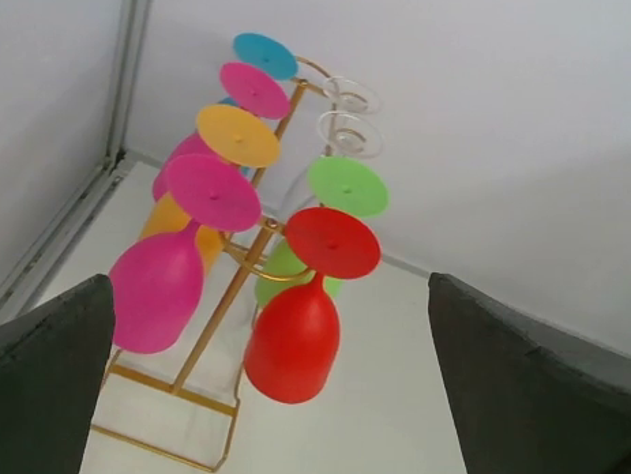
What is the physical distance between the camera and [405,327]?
33.61 inches

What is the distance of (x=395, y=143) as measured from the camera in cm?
81.5

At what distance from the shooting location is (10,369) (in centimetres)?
8.7

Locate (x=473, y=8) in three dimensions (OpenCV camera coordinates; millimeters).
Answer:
(198, -287, 669)

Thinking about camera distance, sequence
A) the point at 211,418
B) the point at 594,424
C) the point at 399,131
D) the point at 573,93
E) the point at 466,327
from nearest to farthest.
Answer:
the point at 594,424
the point at 466,327
the point at 211,418
the point at 573,93
the point at 399,131

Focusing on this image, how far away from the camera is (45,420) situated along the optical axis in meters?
0.102

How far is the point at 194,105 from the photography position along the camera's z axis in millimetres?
822

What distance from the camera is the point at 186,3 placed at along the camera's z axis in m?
0.714

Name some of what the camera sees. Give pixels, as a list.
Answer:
- gold wine glass rack [209,327]
- magenta glass [156,289]
- red wine glass [292,341]

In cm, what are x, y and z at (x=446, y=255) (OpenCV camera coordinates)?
(22.8, 3.2, 95.1)

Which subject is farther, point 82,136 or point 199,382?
point 82,136

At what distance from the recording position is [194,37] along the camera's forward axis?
0.746 meters

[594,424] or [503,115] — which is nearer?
[594,424]

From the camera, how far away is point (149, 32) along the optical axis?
2.458 ft

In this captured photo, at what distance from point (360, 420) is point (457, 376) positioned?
61.4 cm

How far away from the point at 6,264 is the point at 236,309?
0.305 meters

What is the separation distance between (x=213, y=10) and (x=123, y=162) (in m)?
0.304

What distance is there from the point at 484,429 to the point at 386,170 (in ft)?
2.478
